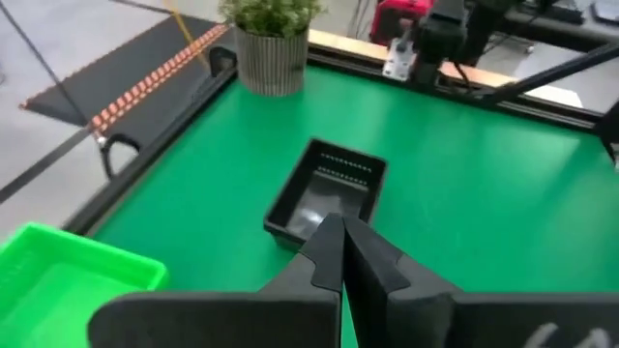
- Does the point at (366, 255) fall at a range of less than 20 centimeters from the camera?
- yes
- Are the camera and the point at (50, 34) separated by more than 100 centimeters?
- yes
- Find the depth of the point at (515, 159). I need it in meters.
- About 0.550 meters from the camera.
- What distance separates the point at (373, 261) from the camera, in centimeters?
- It's about 7.1 centimeters away.
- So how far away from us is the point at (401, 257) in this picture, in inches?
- I'd say 2.8 inches.
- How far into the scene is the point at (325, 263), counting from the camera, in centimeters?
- That's 7.0 centimeters.
